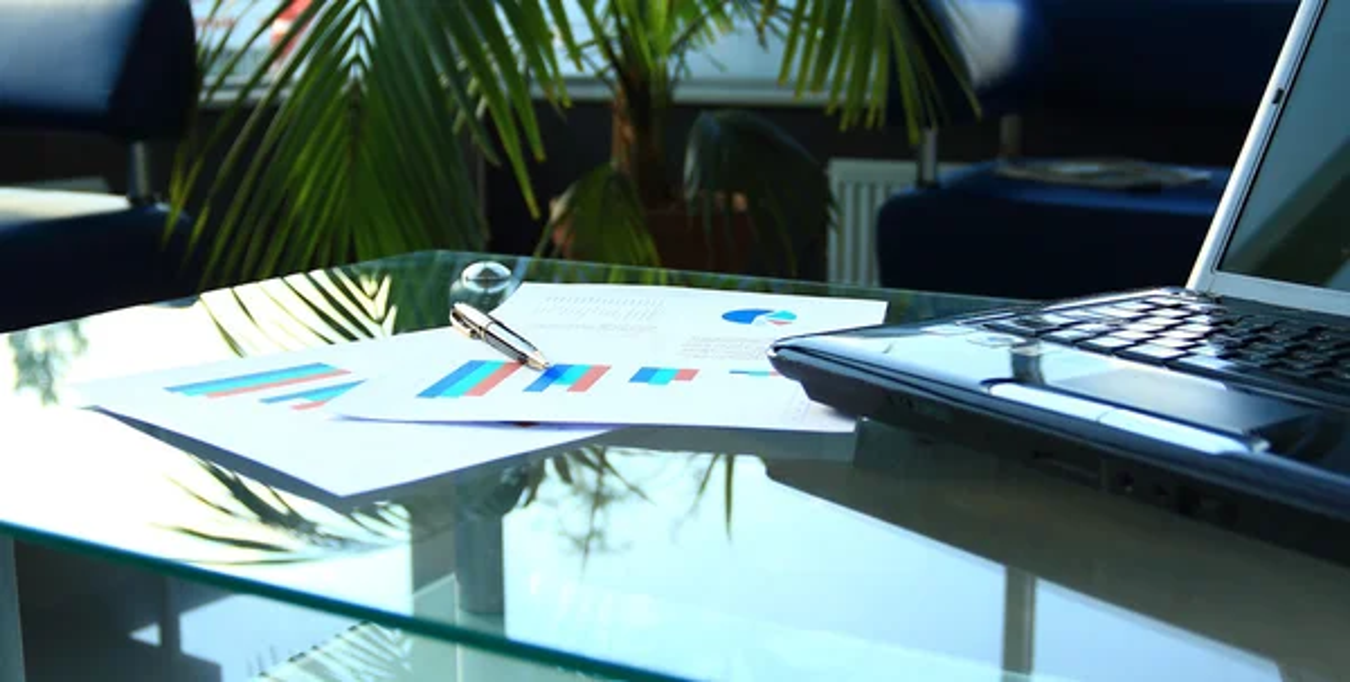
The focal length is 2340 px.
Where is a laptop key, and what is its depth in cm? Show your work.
Location: (1227, 370)
Opposite edges: (1171, 361), (1288, 381)
Size in pixels = √((1288 − 1171)² + (381 − 361)²) = 119 px
Physical size ≈ 5.8 cm
Distance from the camera = focal length × physical size / size in pixels = 2340 × 5.8 / 119 = 114.1 cm
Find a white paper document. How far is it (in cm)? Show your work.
Location: (619, 361)
Opposite edges: (331, 406), (880, 320)
Size in pixels = √((880 − 331)² + (406 − 320)²) = 556 px
Physical size ≈ 30.7 cm
Distance from the camera = focal length × physical size / size in pixels = 2340 × 30.7 / 556 = 129.2 cm
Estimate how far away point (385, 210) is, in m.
2.212
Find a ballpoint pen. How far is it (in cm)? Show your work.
Location: (496, 336)
Opposite edges: (451, 309), (550, 365)
Size in pixels = √((550 − 451)² + (365 − 309)²) = 114 px
Physical size ≈ 6.6 cm
Distance from the camera = focal length × physical size / size in pixels = 2340 × 6.6 / 114 = 135.5 cm
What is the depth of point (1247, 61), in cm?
313.7
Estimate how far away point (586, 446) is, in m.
1.160
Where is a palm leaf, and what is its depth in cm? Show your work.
Location: (761, 187)
Opposite edges: (698, 118), (817, 273)
Size in pixels = √((817 − 698)² + (273 − 118)²) = 195 px
Physical size ≈ 25.5 cm
Distance from the camera = focal length × physical size / size in pixels = 2340 × 25.5 / 195 = 306.0 cm
